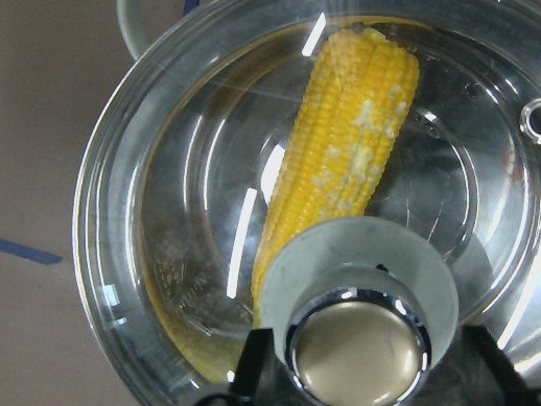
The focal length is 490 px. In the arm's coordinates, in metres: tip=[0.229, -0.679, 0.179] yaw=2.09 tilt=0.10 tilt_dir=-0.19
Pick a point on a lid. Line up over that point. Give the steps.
Lid: at (522, 168)
Spot straight below the gripper: (366, 351)
Offset right in the image ≈ 0.085 m
Offset up in the image ≈ 0.039 m
Image right, in the arm's axes = (cos(yaw), sin(yaw)) = (cos(2.09), sin(2.09)) = (-0.496, 0.868)
Image up, in the arm's axes = (-sin(yaw), cos(yaw)) = (-0.868, -0.496)
Move = offset right × image right + offset up × image up = 0.085 × (-0.496, 0.868) + 0.039 × (-0.868, -0.496) = (-0.076, 0.054) m
Target = tip + move = (0.229, -0.679) + (-0.076, 0.054) = (0.153, -0.625) m
Length of the move = √((-0.076)² + 0.054²) = 0.093 m
Already lined up (within 0.02 m)? 0.093 ≥ 0.02, so no
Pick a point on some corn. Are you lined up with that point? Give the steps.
Corn: at (357, 98)
Spot straight below the gripper: (366, 351)
Offset right in the image ≈ -0.003 m
Offset up in the image ≈ 0.080 m
Image right, in the arm's axes = (cos(yaw), sin(yaw)) = (cos(2.09), sin(2.09)) = (-0.496, 0.868)
Image up, in the arm's axes = (-sin(yaw), cos(yaw)) = (-0.868, -0.496)
Move = offset right × image right + offset up × image up = -0.003 × (-0.496, 0.868) + 0.080 × (-0.868, -0.496) = (-0.068, -0.042) m
Target = tip + move = (0.229, -0.679) + (-0.068, -0.042) = (0.161, -0.721) m
Length of the move = √((-0.068)² + (-0.042)²) = 0.080 m
Lined up (within 0.02 m)? 0.080 ≥ 0.02, so no
